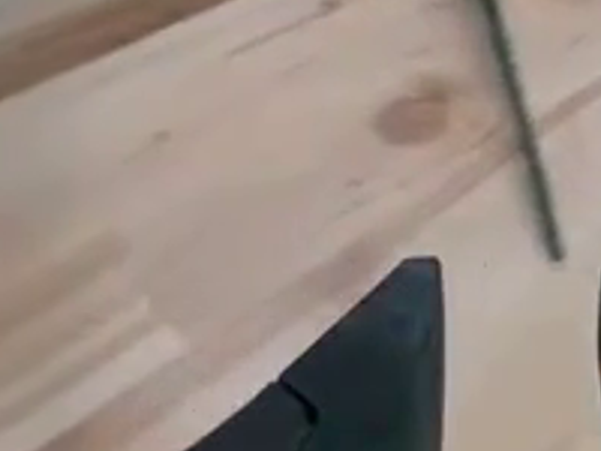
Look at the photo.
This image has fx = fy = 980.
(1) Give me the range from the camera to the purple stem at pixel (515, 121).
Solution: 34.4 cm
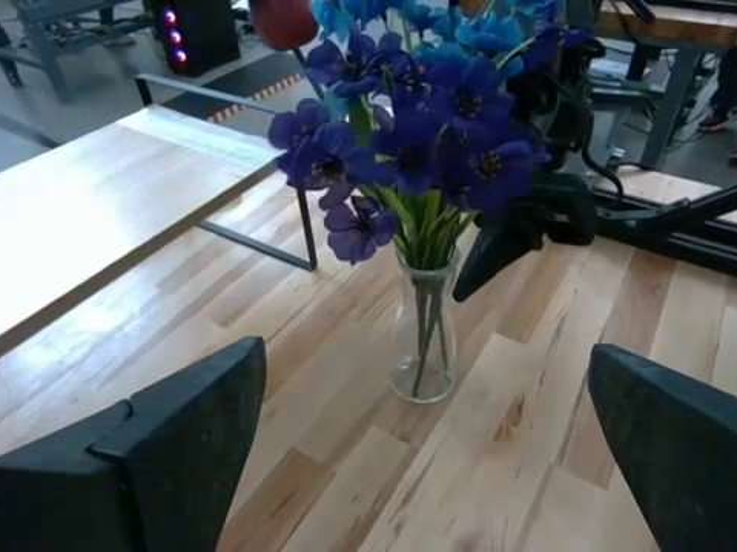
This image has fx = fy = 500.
(2) Give me the range from the camera to pixel (621, 413).
Solution: 9.4 cm
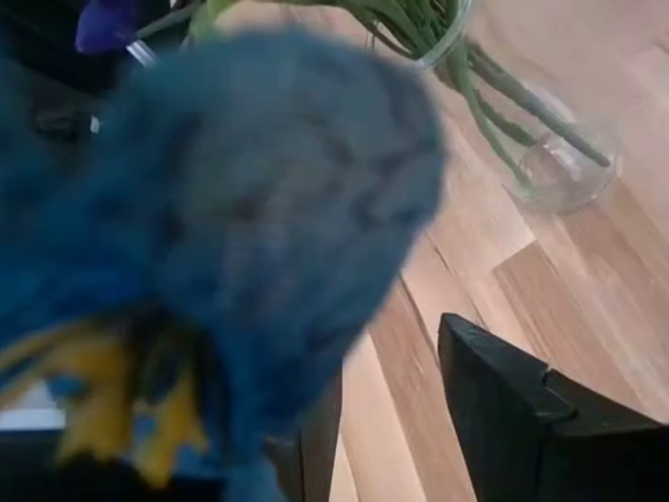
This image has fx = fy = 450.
(3) Give me the range from the camera to pixel (350, 361).
Solution: 33.1 cm
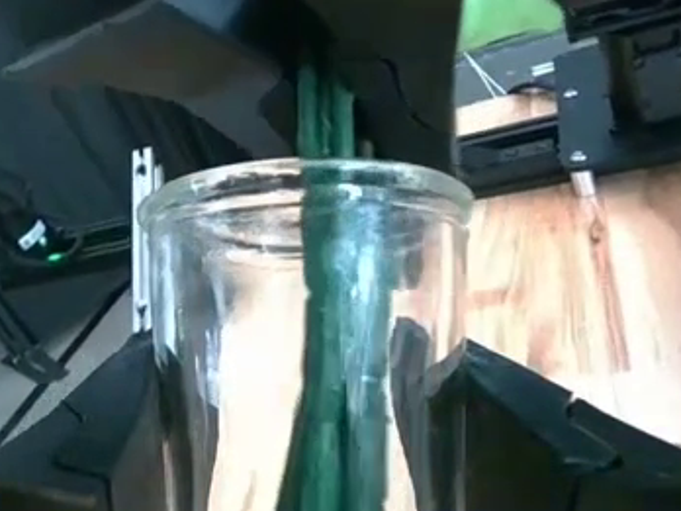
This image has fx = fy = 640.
(4) Give me the range from the camera to pixel (245, 508).
Solution: 7.9 cm
